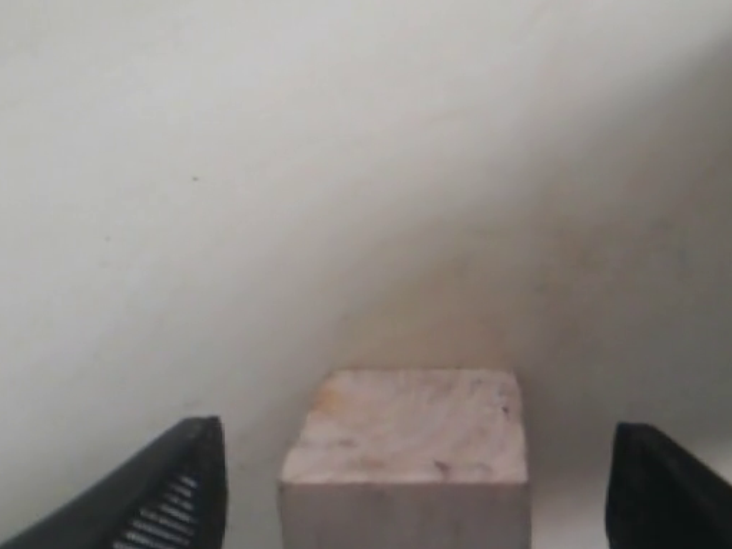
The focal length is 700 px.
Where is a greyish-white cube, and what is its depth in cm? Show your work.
Position in the image: (407, 533)
Edge pixels: (281, 514), (529, 514)
Size in the image = 529 - 281 = 248 px
Real size ~ 3.8 cm
Distance from the camera = focal length * real size / size in the image = 700 * 3.8 / 248 = 10.7 cm
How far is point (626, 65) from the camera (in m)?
0.12
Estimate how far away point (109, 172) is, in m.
0.14
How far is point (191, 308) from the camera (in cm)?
14.6
